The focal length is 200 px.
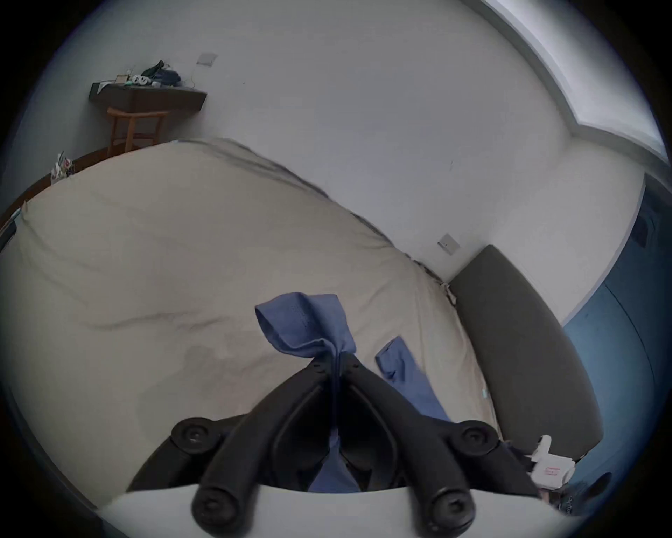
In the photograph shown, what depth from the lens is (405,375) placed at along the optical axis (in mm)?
496

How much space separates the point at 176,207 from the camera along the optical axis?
0.427 metres

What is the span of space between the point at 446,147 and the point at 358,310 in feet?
3.537

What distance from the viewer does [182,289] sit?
314 mm

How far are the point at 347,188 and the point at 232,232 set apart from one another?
83.0 cm

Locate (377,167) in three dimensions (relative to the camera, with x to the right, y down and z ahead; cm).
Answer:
(24.3, -59.9, 105.2)

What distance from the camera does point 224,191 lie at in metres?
0.609

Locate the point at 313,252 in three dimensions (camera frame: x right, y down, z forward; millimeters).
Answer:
(-78, -60, 670)

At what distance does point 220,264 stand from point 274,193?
0.516 m

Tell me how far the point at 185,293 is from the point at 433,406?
2.321ft

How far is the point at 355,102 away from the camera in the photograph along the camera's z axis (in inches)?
33.09

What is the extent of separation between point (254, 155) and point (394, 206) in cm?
92.2

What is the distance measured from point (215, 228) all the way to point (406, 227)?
1.121m

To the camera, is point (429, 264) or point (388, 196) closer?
point (388, 196)

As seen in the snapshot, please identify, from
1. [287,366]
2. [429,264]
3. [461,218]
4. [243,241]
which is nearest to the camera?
[287,366]

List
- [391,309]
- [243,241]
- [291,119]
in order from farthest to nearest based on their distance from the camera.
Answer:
[291,119]
[391,309]
[243,241]

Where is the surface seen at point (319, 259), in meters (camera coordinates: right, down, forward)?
(-0.058, -0.037, 0.663)

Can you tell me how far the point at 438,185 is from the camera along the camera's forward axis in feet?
3.471

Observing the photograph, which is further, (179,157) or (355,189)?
(355,189)

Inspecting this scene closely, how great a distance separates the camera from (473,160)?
0.925m

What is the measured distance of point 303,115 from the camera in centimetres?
90.4

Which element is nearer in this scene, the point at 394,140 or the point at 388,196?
the point at 394,140

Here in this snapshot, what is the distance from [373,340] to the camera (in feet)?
1.777
